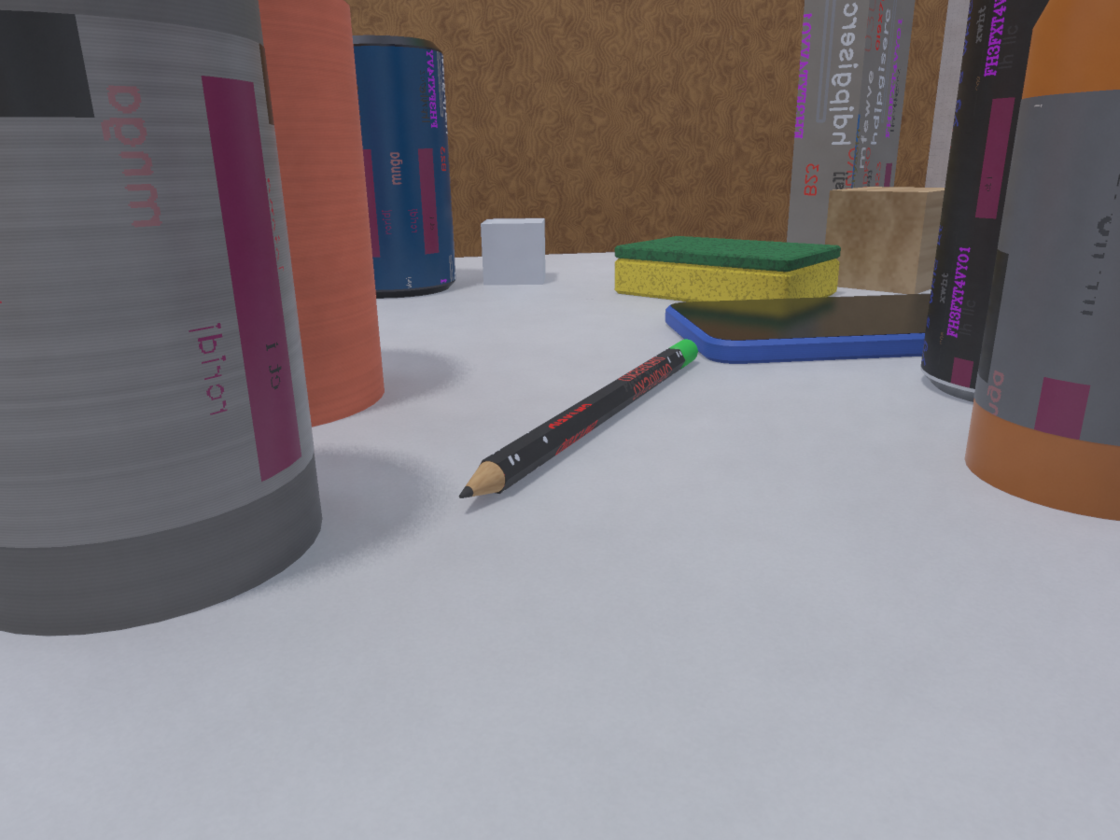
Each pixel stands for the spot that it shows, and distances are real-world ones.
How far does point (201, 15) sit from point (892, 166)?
52.4 cm

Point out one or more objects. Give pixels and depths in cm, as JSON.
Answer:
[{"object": "can", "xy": [406, 163], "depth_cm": 38.2}, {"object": "pencil", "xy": [574, 423], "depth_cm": 19.1}]

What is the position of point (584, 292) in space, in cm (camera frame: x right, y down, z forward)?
(1.3, -6.6, 41.0)

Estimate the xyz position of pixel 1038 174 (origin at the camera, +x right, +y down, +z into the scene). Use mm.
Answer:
(90, -46, 148)

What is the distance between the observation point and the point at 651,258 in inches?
15.09

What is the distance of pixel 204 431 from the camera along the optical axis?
0.120 metres

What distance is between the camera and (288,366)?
135mm

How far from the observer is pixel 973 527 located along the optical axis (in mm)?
149

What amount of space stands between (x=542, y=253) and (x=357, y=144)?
0.228m

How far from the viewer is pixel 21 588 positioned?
0.117m

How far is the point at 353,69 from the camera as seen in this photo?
209mm

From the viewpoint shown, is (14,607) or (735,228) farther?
(735,228)

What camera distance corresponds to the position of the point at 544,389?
0.791 feet

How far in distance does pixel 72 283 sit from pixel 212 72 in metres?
0.036

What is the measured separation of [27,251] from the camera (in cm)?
10.2

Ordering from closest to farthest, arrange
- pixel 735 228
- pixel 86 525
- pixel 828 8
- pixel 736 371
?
pixel 86 525 → pixel 736 371 → pixel 828 8 → pixel 735 228

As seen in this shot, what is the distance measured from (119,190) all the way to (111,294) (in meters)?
0.014
